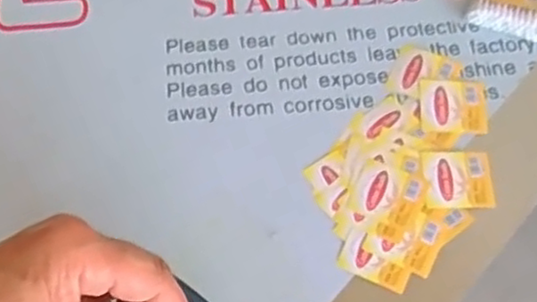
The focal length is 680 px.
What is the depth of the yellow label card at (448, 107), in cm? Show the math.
Edges: (419, 107), (487, 107)
Physical size ≈ 4.6 cm
Size in pixels = 487 − 419 = 68 px
Distance from the camera = focal length × physical size ÷ size in pixels = 680 × 4.6 ÷ 68 = 46.0 cm
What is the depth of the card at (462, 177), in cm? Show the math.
Edges: (423, 180), (492, 180)
Physical size ≈ 4.4 cm
Size in pixels = 492 − 423 = 69 px
Distance from the camera = focal length × physical size ÷ size in pixels = 680 × 4.4 ÷ 69 = 43.4 cm
